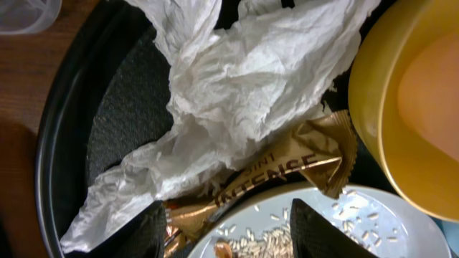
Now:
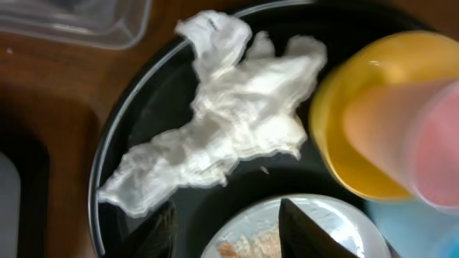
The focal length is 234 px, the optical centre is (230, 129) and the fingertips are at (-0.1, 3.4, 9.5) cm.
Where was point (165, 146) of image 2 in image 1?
[141, 167]
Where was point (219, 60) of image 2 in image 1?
[190, 28]
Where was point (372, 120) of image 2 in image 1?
out of view
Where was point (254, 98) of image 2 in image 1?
[261, 82]
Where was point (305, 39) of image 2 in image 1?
out of view
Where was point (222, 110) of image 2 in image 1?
[210, 112]
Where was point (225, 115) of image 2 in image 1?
[216, 119]
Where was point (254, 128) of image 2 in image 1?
[264, 131]
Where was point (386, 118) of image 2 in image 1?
out of view
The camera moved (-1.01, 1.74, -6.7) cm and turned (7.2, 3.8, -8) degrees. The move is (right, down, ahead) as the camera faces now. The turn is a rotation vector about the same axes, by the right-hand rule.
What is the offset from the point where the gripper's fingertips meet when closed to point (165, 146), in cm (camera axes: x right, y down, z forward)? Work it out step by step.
In image 1: (141, 167)
Lens distortion: small
With the camera's turn undone = (141, 167) rotated by (-7.2, -3.8, 8) degrees = (113, 185)
Disparity in x = 113 - 165 = -52 px
Pixels from centre = 113 - 230 = -117 px
Depth = (focal length × move right - pixels from centre × move ahead) / disparity = (234 × (-1.01) - (-117) × (-6.7)) / (-52) = (-236.34 - 783.9) / (-52) = -1020.24 / (-52) = 19.6 cm
Right of the camera = (x - centre x) × depth / focal length = (165 - 230) × 19.6 / 234 = -5.4 cm
Down from the camera = (y - centre y) × depth / focal length = (146 - 129) × 19.6 / 234 = 1.4 cm
Offset = (right, down, depth) - fingertips = (-5.4, 1.4, 19.6) - (-0.1, 3.4, 9.5) = (-5.3, -2.0, 10.1) cm
Is that point where the fingertips would close? no
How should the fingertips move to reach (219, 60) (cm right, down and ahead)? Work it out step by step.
In image 1: (190, 28)
Lens distortion: small
With the camera's turn undone = (190, 28) rotated by (-7.2, -3.8, 8) degrees = (188, 55)
Disparity in x = 188 - 219 = -31 px
Pixels from centre = 188 - 230 = -42 px
Depth = (focal length × move right - pixels from centre × move ahead) / disparity = (234 × (-1.01) - (-42) × (-6.7)) / (-31) = (-236.34 - 281.4) / (-31) = -517.74 / (-31) = 16.7 cm
Right of the camera = (x - centre x) × depth / focal length = (219 - 230) × 16.7 / 234 = -0.8 cm
Down from the camera = (y - centre y) × depth / focal length = (60 - 129) × 16.7 / 234 = -4.9 cm
Offset = (right, down, depth) - fingertips = (-0.8, -4.9, 16.7) - (-0.1, 3.4, 9.5) = (-0.7, -8.3, 7.2) cm
Is that point where the fingertips would close? no
